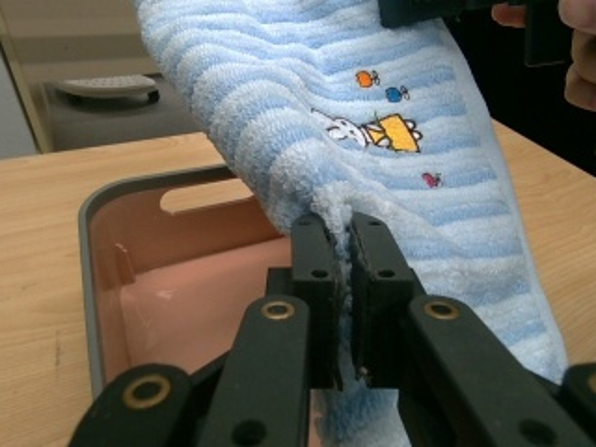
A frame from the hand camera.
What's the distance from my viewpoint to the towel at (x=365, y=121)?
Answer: ~18.2 centimeters.
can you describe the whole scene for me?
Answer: a black gripper is pinching a light blue striped towel that has a small embroidered character in yellow on it. behind it, an open pinkish bin with a grey rim and a handle cutout sits on a light wood table. part of a hand and another black gripper piece show at the top right.
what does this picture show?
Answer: a black gripper holding a fluffy blue striped towel over a wooden table, next to an open pinkish bin.
